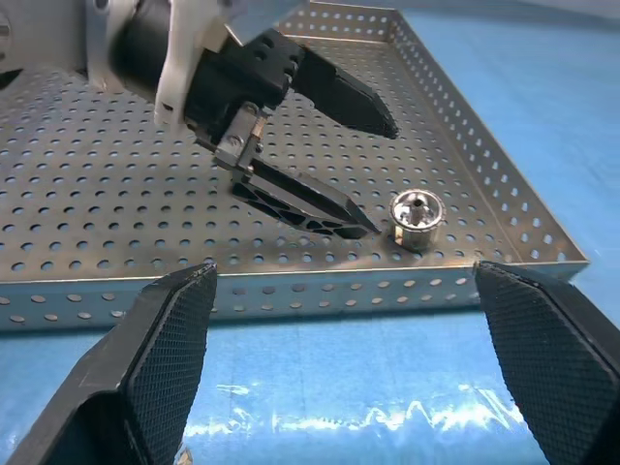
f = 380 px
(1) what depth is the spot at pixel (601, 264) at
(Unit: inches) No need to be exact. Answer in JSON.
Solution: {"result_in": 10}
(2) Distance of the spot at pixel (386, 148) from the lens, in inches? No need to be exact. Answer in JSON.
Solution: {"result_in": 13}
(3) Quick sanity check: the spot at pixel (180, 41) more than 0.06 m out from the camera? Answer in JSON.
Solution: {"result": true}
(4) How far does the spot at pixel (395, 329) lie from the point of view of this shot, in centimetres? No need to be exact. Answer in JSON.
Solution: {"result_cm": 21}
